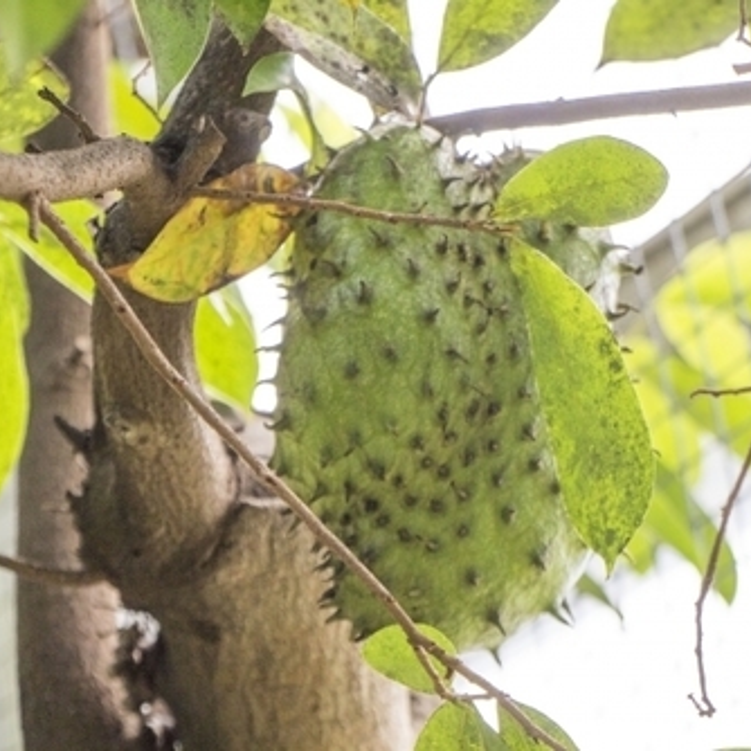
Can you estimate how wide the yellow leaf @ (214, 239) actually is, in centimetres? About 3.4 centimetres, judging by the image.
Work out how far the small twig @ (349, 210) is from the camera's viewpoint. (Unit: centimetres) Maybe 87.8 centimetres.
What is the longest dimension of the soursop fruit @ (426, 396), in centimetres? Probably 20.1 centimetres.
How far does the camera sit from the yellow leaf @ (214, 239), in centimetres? Roughly 95.0 centimetres.
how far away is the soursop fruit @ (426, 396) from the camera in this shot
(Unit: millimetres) 976 millimetres from the camera.
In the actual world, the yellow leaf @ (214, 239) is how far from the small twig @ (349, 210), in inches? My estimate is 3.6 inches.
